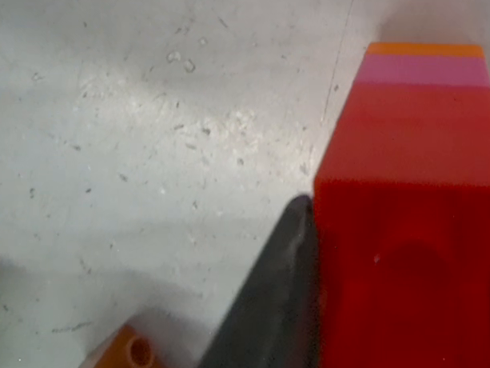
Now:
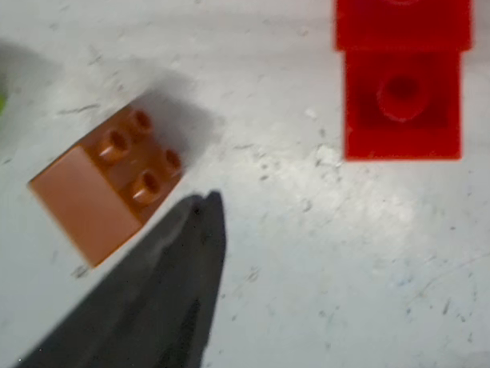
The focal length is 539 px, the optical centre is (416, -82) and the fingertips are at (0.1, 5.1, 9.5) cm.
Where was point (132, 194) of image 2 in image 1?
out of view
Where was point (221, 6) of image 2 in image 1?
[222, 209]
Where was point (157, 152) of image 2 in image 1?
out of view
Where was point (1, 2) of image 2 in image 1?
out of view
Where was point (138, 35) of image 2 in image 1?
[131, 244]
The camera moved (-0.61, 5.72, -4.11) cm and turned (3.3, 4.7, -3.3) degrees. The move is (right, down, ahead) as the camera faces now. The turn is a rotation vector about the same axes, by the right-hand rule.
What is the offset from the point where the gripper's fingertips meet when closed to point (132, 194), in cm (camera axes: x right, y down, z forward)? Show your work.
In image 1: out of view, so can't triangulate
Depth ≈ 16.4 cm
Right of the camera ≈ -8.7 cm
Down from the camera ≈ 7.8 cm
From the fingertips = (right, down, depth) - fingertips = (-8.7, 7.8, 16.4) - (0.1, 5.1, 9.5) = (-8.8, 2.7, 6.9) cm
Would closing now pinch that exact spot? no
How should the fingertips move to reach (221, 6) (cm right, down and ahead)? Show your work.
In image 1: (222, 209)
Lens distortion: small
Without the rotation = (222, 209) rotated by (-3.3, -4.7, 3.3) degrees = (144, 248)
Disparity in y = 248 - 6 = 242 px
Pixels from centre = 248 - (-82) = 330 px
Depth = (focal length × move down - pixels from centre × move ahead) / disparity = (539 × 5.72 - 330 × (-4.11)) / 242 = (3083.08 - (-1356.3)) / 242 = 4439.38 / 242 = 18.3 cm
Right of the camera ≈ -6.6 cm
Down from the camera ≈ 2.8 cm
From the fingertips = (right, down, depth) - fingertips = (-6.6, 2.8, 18.3) - (0.1, 5.1, 9.5) = (-6.7, -2.3, 8.8) cm
Would closing now pinch that exact spot? no
